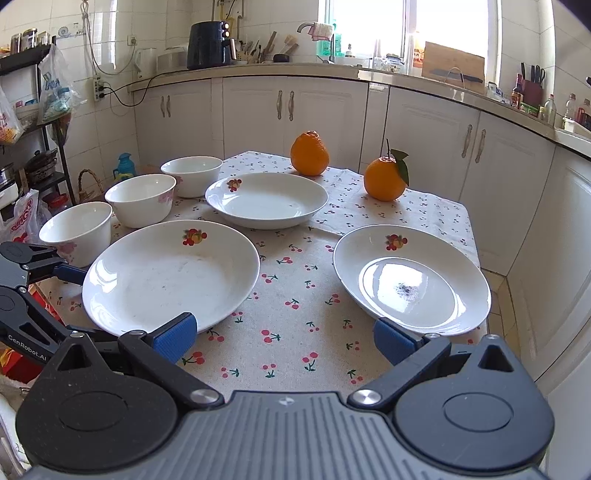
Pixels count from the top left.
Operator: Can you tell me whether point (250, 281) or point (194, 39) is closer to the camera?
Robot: Point (250, 281).
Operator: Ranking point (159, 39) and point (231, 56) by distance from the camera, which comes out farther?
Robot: Point (159, 39).
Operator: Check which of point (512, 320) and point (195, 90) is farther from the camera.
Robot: Point (195, 90).
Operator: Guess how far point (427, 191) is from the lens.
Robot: About 103.4 cm.
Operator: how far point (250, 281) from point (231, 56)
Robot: About 149.0 cm.
